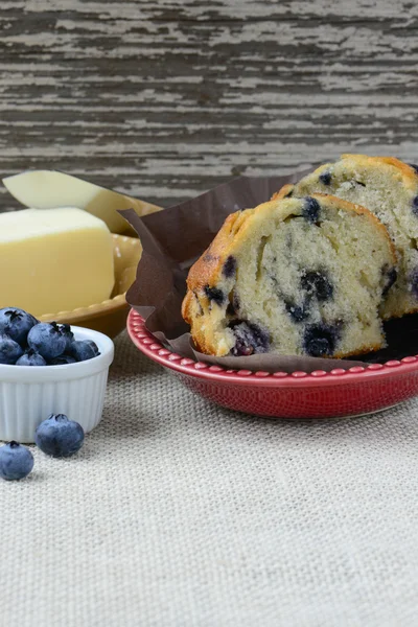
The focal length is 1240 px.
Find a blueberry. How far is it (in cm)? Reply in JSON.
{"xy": [59, 436], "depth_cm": 43.0}
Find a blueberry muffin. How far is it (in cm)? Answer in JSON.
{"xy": [293, 280], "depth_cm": 46.1}
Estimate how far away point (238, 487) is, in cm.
41.4
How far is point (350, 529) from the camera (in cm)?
39.0
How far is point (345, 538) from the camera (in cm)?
38.4
